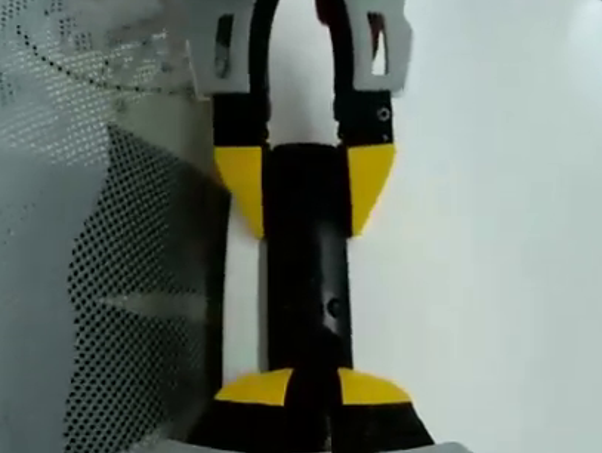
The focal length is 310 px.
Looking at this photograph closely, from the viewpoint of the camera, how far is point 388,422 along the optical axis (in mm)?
66

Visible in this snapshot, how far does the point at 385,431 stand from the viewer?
63mm

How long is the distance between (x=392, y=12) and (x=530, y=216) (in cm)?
14.9

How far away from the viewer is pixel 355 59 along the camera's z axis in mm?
106

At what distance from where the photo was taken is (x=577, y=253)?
0.15 m

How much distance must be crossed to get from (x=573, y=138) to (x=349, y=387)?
265 mm

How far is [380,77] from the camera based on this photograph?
4.31 inches

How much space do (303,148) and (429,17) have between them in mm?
207

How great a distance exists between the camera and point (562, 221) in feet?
0.52

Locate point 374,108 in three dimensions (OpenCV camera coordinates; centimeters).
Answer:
(2.9, -4.6, 11.5)

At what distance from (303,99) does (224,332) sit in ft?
0.47

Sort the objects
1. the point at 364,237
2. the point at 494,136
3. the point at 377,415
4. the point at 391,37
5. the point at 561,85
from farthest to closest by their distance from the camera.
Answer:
the point at 561,85 → the point at 494,136 → the point at 364,237 → the point at 391,37 → the point at 377,415

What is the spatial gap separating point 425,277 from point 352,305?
0.133 ft

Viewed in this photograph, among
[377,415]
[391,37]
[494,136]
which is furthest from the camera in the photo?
[494,136]

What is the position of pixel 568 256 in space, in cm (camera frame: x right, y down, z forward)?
(17.6, 2.2, 15.0)

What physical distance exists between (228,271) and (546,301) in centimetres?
18.4

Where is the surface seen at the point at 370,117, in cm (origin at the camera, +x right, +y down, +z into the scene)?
(2.7, -4.3, 11.7)

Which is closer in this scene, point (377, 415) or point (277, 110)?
point (377, 415)

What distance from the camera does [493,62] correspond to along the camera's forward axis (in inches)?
8.17

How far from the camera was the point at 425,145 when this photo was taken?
176 mm

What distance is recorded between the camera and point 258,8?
0.10 m

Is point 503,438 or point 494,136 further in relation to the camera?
point 494,136

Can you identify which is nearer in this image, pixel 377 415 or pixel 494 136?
pixel 377 415
